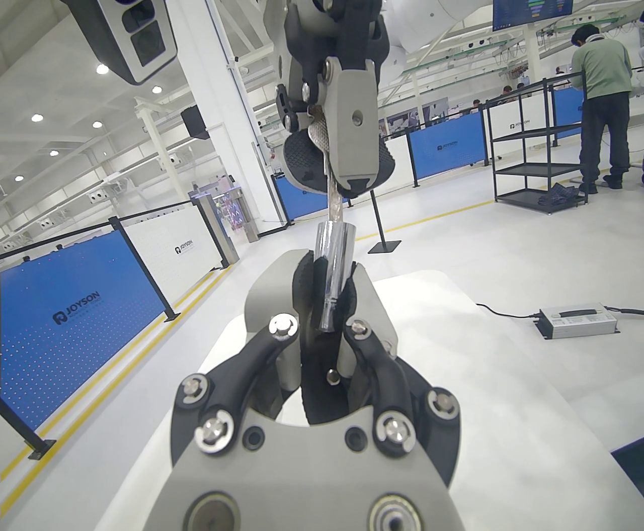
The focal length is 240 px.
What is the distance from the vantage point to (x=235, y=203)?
484.3 cm

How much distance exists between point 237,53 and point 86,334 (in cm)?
579.2

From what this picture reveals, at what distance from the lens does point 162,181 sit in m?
5.299

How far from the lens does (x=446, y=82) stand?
5548 millimetres

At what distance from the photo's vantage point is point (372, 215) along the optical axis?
3974 millimetres

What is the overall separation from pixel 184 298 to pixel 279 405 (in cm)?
347.8

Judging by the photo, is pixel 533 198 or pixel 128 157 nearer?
pixel 533 198

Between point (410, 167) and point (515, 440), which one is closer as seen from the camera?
point (515, 440)

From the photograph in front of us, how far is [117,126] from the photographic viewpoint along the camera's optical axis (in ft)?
16.064

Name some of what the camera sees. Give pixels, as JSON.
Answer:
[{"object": "floor", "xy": [570, 365]}]

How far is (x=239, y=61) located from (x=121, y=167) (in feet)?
11.443

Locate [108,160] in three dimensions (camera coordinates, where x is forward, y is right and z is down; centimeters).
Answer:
(516.2, -450.3, -247.8)

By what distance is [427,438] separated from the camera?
6.3cm

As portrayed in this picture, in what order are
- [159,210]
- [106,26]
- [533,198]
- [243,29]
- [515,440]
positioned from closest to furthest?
[106,26] → [515,440] → [533,198] → [159,210] → [243,29]

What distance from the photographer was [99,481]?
1024mm

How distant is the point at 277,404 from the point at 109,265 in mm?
2699

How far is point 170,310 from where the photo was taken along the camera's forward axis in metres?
2.677

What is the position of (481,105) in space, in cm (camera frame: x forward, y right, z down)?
(428.4, 327.3, -309.5)
